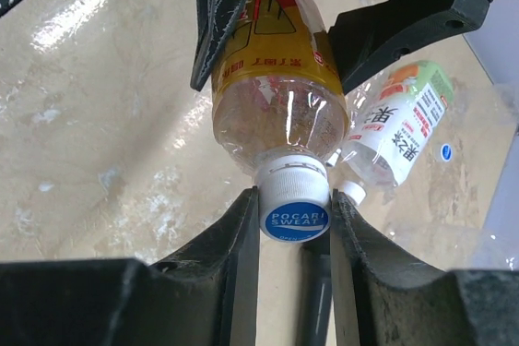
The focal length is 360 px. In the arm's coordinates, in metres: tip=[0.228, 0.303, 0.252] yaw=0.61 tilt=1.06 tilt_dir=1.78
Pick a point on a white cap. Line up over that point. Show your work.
White cap: pixel (293, 184)
Going straight down, the gripper lands at: (296, 199)
Error right in the picture ≈ -0.010 m
Error up in the picture ≈ 0.007 m
Picture right, in the arm's axes = (cos(yaw), sin(yaw)) = (cos(0.61), sin(0.61)) = (0.820, 0.573)
Picture up, in the arm's axes = (-sin(yaw), cos(yaw)) = (-0.573, 0.820)
Move = error right × picture right + error up × picture up = -0.010 × (0.820, 0.573) + 0.007 × (-0.573, 0.820) = (-0.012, 0.000) m
New position = tip + move = (0.228, 0.303) + (-0.012, 0.000) = (0.216, 0.303) m
Distance to move = √((-0.012)² + 0.000²) = 0.012 m
Lined up already (within 0.02 m)? 0.012 < 0.02, so yes
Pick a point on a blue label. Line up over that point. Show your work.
Blue label: pixel (295, 221)
Going straight down, the gripper lands at: (296, 199)
Error right in the picture ≈ -0.006 m
Error up in the picture ≈ -0.007 m
Picture right, in the arm's axes = (cos(yaw), sin(yaw)) = (cos(0.61), sin(0.61)) = (0.820, 0.573)
Picture up, in the arm's axes = (-sin(yaw), cos(yaw)) = (-0.573, 0.820)
Move = error right × picture right + error up × picture up = -0.006 × (0.820, 0.573) + (-0.007) × (-0.573, 0.820) = (-0.001, -0.009) m
New position = tip + move = (0.228, 0.303) + (-0.001, -0.009) = (0.227, 0.294) m
Distance to move = √((-0.001)² + (-0.009)²) = 0.009 m
Lined up already (within 0.02 m)? 0.009 < 0.02, so yes
